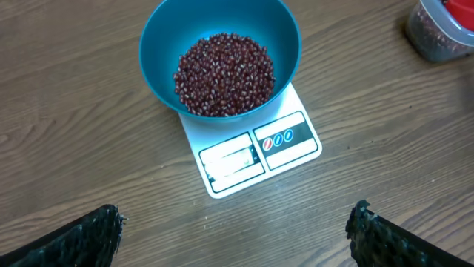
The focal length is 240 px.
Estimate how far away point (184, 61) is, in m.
0.307
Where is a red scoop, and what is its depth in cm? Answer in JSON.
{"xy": [460, 14], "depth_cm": 30.2}
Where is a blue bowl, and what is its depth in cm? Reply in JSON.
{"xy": [185, 21], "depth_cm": 29.3}
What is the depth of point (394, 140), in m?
0.314
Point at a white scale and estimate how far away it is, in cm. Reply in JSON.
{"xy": [246, 149], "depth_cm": 30.0}
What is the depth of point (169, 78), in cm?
29.2
